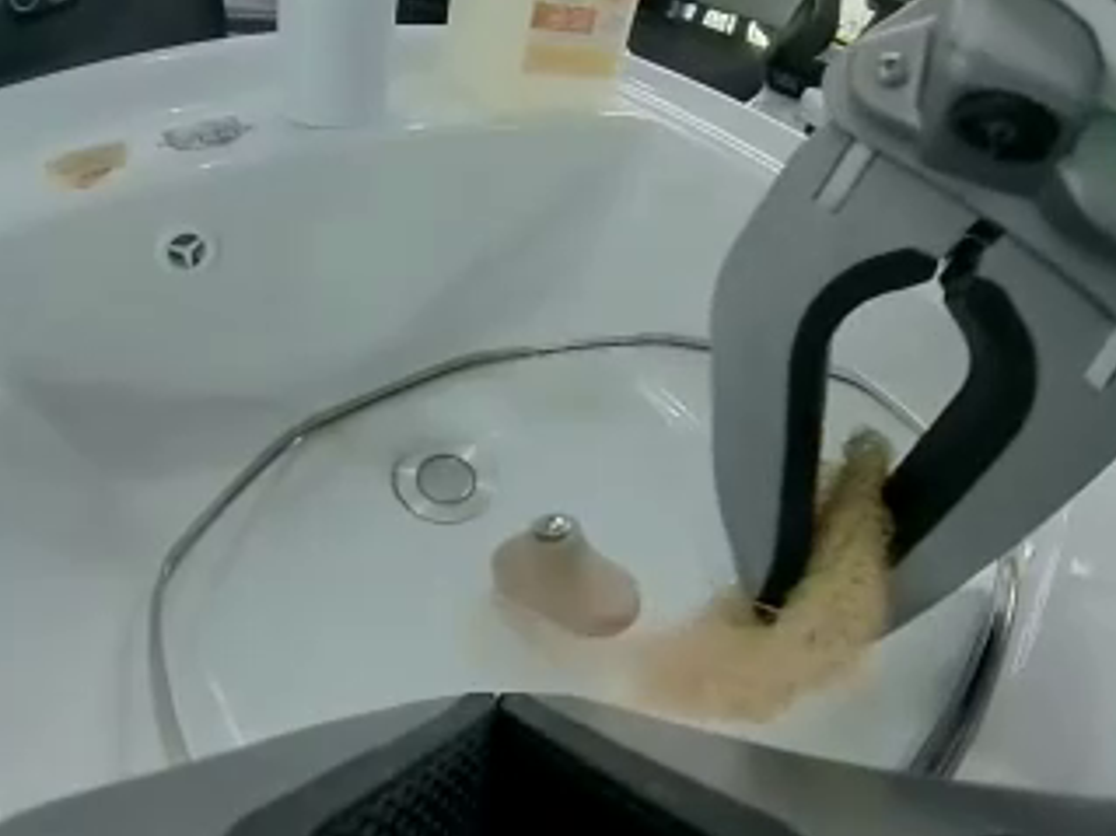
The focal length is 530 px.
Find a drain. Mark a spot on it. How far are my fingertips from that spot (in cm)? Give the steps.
Where the fingertips would meet: at (526, 686), depth ≈ 11.0 cm
Drain: at (439, 484), depth ≈ 30.4 cm
Ahead = object depth - fingertip depth = 30.4 - 11.0 = 19.4 cm
Right of the fingertips ≈ -3.7 cm
Down from the fingertips ≈ -3.0 cm
Straight-line distance = sqrt(ahead^2 + right^2 + down^2) = sqrt(19.4^2 + (-3.7)^2 + (-3.0)^2) = 20.0 cm
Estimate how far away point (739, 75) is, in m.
0.55
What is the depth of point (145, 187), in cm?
18.6
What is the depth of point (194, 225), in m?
0.21
